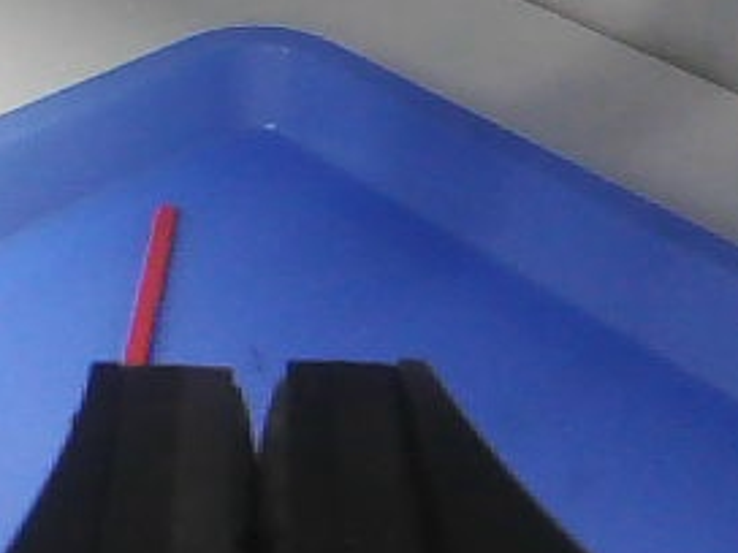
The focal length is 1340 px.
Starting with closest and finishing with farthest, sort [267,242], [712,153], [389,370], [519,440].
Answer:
[389,370]
[519,440]
[267,242]
[712,153]

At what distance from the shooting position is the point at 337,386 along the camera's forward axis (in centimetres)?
11.6

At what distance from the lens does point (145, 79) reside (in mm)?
433

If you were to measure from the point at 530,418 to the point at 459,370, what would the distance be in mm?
24

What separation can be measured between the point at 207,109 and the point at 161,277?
84mm

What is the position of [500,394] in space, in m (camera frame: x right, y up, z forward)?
(0.035, -0.032, 0.377)

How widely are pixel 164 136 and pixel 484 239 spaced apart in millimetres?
111

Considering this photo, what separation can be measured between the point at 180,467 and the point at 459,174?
330 mm

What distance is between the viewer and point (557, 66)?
53.4cm

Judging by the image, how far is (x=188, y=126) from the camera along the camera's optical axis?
450 millimetres

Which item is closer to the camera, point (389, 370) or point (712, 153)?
point (389, 370)

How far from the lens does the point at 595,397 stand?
1.245ft

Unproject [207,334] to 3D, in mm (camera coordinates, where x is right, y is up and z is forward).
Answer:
(-46, -17, 382)

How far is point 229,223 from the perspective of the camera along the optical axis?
1.388 feet

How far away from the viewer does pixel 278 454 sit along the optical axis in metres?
0.107

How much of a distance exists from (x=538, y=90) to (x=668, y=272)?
14.7cm

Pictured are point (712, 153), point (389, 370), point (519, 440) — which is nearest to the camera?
point (389, 370)

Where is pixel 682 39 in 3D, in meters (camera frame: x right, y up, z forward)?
(0.125, 0.096, 0.543)

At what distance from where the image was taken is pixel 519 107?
0.505 meters

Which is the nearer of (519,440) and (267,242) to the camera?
(519,440)

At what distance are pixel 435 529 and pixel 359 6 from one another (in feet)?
1.584

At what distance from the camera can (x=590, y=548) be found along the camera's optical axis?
338 millimetres
